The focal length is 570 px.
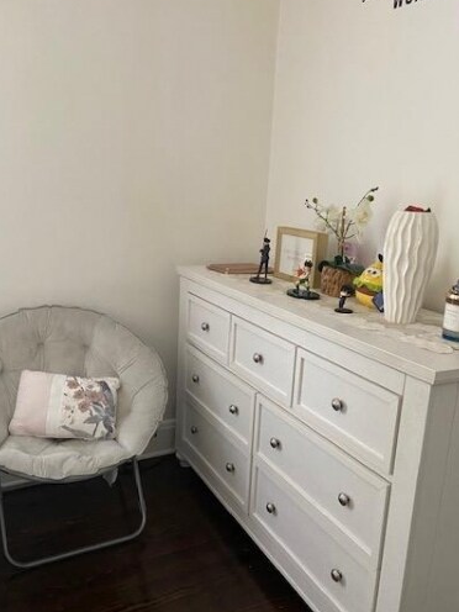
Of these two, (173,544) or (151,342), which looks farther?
(151,342)

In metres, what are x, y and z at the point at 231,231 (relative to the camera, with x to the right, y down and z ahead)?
(0.01, -0.36, 2.81)

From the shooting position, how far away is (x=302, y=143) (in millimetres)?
2576

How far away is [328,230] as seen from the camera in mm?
2263

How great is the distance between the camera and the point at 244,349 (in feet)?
6.88

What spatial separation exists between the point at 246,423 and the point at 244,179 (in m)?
1.25

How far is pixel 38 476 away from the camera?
5.98ft

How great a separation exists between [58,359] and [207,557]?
38.5 inches

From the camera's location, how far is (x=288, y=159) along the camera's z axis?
8.84ft

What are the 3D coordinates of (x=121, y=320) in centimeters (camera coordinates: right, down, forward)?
(-50, 7, 264)

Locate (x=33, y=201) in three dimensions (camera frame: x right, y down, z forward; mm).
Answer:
(-800, -425, 2356)

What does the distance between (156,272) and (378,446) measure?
1.50 meters

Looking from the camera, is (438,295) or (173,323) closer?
(438,295)

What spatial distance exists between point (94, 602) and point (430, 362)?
1330mm

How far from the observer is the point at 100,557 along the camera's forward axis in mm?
2039

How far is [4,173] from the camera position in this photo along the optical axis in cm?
228

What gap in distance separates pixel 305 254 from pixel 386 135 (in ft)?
1.70

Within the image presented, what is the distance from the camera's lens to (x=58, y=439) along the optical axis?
212 cm

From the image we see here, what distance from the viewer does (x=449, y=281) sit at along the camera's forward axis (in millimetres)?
1886

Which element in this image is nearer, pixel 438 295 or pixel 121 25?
pixel 438 295

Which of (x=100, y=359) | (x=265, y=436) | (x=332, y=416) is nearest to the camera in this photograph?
(x=332, y=416)

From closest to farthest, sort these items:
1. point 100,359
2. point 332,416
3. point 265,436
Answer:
point 332,416 < point 265,436 < point 100,359

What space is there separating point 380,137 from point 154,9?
1116 millimetres
